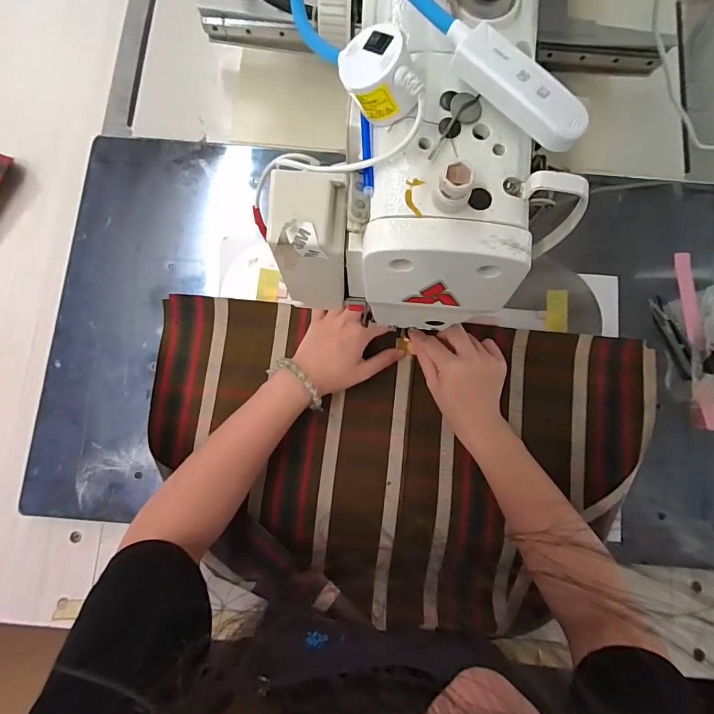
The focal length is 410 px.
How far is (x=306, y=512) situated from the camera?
17.09 inches

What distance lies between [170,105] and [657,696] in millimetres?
812

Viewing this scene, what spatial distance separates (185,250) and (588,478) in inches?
20.91

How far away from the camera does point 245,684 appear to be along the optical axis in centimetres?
27.6

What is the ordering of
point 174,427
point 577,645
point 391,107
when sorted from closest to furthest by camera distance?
point 391,107
point 577,645
point 174,427

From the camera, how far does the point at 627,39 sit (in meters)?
0.467

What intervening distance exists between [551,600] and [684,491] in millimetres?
208

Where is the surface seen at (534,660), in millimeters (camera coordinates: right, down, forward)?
(192, 328, 441)

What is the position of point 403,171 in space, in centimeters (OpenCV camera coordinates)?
(2.6, -10.1, 22.4)

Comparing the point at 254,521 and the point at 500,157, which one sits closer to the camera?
the point at 500,157

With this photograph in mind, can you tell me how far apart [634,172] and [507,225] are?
460 mm

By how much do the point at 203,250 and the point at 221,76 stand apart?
0.778 feet

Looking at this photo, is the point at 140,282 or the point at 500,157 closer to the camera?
the point at 500,157

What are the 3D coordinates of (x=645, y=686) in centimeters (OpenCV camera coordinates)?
(25.3, 28.9, 35.8)

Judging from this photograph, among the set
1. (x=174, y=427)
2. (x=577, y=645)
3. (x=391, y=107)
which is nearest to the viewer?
(x=391, y=107)

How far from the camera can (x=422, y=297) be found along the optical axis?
0.268 meters

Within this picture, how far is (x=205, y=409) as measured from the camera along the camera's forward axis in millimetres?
453

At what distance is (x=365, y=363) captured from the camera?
436mm

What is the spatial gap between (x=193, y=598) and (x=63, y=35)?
2.473ft

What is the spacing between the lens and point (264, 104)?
530 millimetres

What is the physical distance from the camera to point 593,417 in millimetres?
456

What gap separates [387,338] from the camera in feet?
1.505
